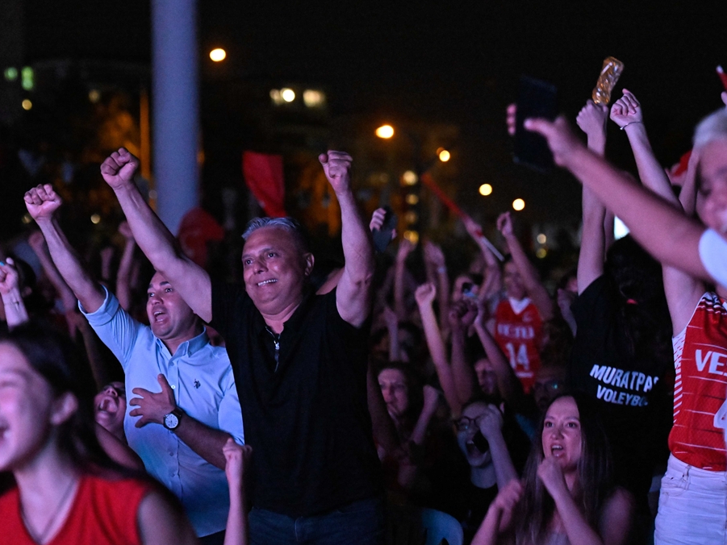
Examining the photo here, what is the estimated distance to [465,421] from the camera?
535 centimetres

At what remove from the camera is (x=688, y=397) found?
3.70m

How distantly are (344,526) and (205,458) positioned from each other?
645 mm

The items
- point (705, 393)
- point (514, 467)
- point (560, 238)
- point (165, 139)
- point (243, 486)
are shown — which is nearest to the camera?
point (243, 486)

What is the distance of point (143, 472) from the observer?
2583mm

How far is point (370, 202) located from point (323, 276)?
197 ft

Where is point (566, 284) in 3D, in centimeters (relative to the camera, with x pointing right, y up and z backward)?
(139, -8, -699)

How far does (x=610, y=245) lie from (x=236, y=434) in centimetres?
206

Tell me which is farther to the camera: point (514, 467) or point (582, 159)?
point (514, 467)

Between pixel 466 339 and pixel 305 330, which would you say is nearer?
pixel 305 330

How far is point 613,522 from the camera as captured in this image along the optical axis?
419cm

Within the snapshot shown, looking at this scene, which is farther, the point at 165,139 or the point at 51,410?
the point at 165,139

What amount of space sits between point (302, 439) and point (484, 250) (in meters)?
5.49

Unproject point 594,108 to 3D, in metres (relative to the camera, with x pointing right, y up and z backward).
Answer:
(0.86, 0.62, -3.85)

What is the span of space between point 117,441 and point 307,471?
735 mm

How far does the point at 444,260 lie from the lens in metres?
8.46

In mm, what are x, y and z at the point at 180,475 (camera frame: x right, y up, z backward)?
(-773, -857, -4244)

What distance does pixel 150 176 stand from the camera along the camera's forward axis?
2384 inches

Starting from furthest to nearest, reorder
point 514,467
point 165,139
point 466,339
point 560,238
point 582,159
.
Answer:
1. point 560,238
2. point 165,139
3. point 466,339
4. point 514,467
5. point 582,159

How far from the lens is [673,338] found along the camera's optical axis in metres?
3.85

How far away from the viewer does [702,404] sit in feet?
12.0

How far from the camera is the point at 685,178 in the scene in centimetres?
415

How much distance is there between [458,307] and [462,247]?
26.6 metres
